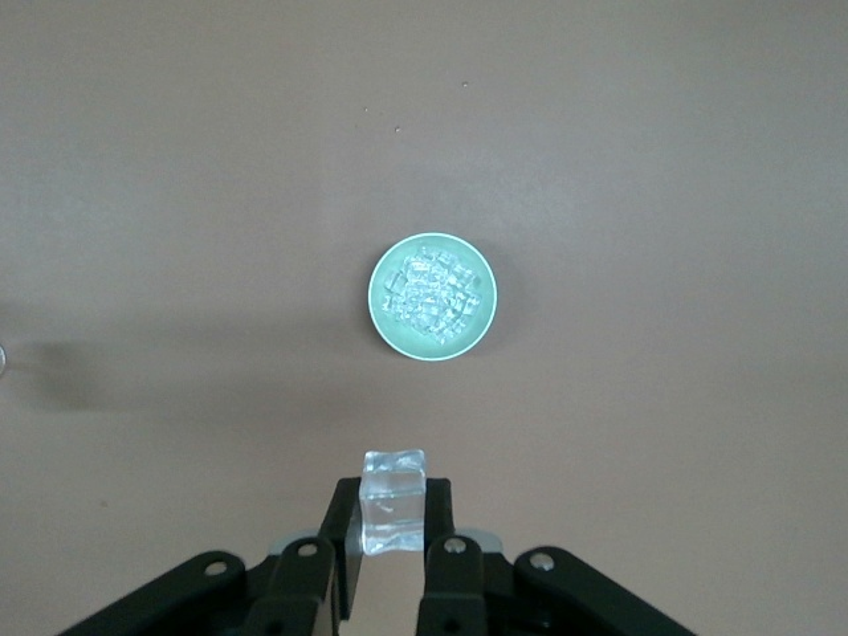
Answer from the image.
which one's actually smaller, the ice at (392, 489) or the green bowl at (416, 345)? the ice
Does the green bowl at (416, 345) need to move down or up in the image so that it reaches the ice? down
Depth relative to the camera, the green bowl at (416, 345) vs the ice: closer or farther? farther
